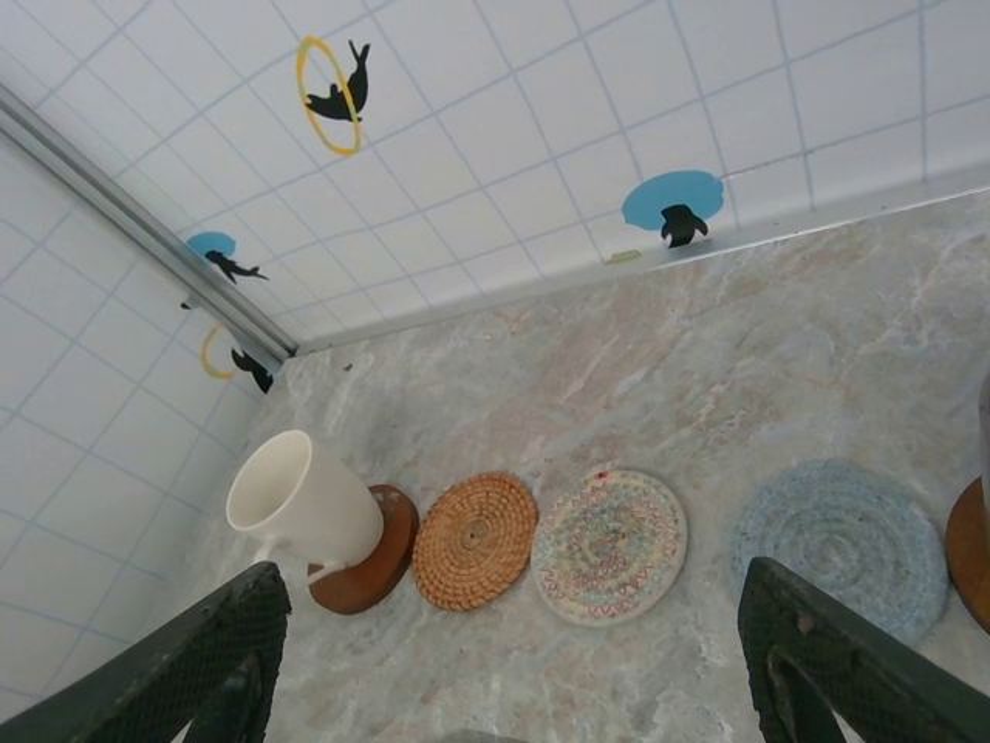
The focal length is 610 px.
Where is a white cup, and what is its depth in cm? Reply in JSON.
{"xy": [297, 499], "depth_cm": 41.5}
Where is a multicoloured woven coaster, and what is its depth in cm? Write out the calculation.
Pixel: (610, 545)
Opposite edges: (551, 607), (668, 490)
Span in pixels = √((668 - 551)² + (607 - 490)²) = 165 px
True span ≈ 10.5 cm
Distance = focal length × true span / span in pixels = 610 × 10.5 / 165 = 38.8 cm
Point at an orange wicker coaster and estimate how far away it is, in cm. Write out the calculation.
Pixel: (472, 548)
Opposite edges: (458, 610), (489, 474)
Span in pixels = √((489 - 458)² + (610 - 474)²) = 139 px
True span ≈ 10.5 cm
Distance = focal length × true span / span in pixels = 610 × 10.5 / 139 = 46.1 cm
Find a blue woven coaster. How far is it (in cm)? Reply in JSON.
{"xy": [846, 527], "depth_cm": 32.0}
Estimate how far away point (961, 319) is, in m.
0.363
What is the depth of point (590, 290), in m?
0.565
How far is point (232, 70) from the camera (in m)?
0.533
